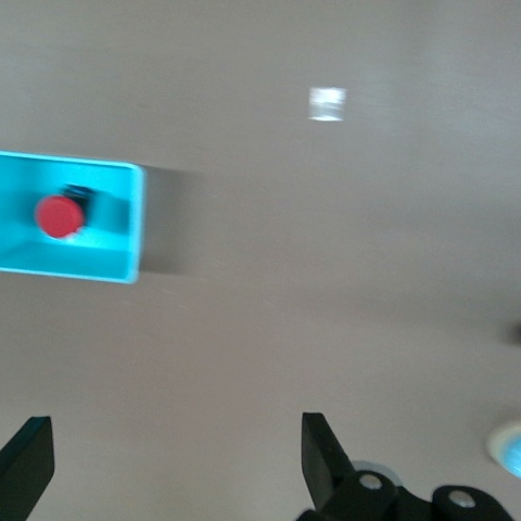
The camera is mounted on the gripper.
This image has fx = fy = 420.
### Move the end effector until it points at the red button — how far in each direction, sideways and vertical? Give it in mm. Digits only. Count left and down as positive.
[116, -86]

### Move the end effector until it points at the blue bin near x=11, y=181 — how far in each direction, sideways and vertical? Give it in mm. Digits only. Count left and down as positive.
[183, -122]

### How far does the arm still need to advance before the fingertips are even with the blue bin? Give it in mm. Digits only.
262

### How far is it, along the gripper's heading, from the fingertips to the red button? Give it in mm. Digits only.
204

